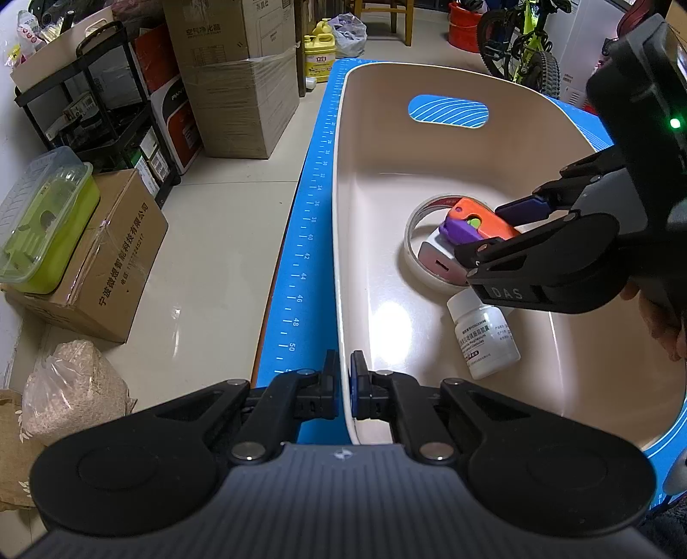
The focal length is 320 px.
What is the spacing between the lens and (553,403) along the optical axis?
0.651 ft

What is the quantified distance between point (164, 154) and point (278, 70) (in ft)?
1.474

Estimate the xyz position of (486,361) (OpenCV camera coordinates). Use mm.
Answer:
(94, 53, 192)

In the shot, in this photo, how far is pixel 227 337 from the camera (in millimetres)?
714

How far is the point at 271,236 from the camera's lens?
33.61 inches

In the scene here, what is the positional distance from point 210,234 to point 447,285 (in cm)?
78.0

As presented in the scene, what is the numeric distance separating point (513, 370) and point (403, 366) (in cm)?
8.7

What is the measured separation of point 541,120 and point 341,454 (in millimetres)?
317

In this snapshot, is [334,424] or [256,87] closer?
[334,424]

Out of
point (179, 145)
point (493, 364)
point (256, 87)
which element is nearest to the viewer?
point (493, 364)

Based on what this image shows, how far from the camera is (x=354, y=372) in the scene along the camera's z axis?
116 mm

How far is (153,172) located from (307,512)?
1037 mm

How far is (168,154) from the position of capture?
2.843 ft

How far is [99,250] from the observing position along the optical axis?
22.05 inches

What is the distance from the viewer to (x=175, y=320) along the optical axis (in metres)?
0.723

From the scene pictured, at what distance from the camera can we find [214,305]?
75.0cm

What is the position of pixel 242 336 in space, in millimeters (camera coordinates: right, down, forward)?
(-238, 128, 719)

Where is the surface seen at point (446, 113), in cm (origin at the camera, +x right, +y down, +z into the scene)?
(14.4, -23.7, 39.1)

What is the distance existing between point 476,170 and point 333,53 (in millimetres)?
1267

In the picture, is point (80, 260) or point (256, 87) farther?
point (256, 87)

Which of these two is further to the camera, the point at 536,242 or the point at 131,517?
the point at 536,242

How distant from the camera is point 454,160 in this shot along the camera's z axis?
0.303m

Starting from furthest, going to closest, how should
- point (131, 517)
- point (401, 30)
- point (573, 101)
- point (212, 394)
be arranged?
point (401, 30)
point (573, 101)
point (212, 394)
point (131, 517)
